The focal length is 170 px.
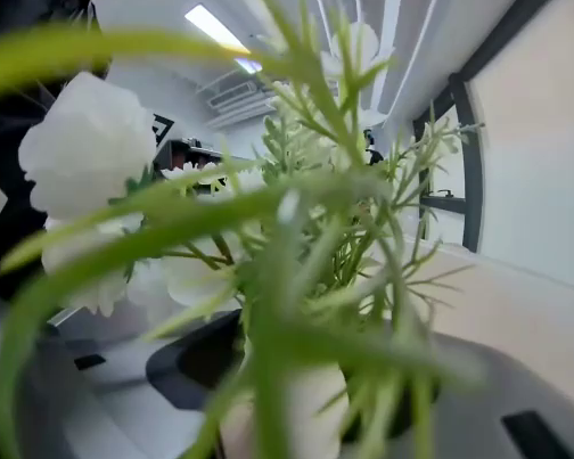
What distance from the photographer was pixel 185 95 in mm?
2402

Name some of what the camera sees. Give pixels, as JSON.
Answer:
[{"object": "pale bloom", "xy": [311, 410]}]

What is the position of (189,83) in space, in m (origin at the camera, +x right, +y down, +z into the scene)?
(-1.832, -2.703, 2.398)

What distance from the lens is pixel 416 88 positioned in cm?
83.5

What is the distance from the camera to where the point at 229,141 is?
3150 mm

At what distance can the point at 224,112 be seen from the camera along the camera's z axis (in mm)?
2696

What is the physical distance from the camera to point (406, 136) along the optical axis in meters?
1.441

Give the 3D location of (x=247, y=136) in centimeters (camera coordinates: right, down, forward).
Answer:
(-75.3, -177.1, 300.5)

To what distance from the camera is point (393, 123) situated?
1.448m

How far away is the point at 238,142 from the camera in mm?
3092

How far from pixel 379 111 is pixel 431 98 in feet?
2.407

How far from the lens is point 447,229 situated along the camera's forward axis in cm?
109.6
